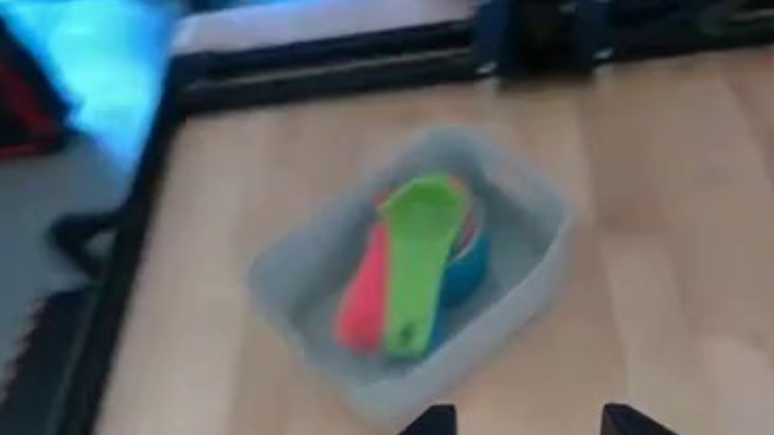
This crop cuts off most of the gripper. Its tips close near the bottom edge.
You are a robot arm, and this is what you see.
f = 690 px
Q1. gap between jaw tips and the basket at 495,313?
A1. It measures 341 mm.

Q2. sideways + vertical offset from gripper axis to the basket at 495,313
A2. Move the gripper 10 mm right and 99 mm down.

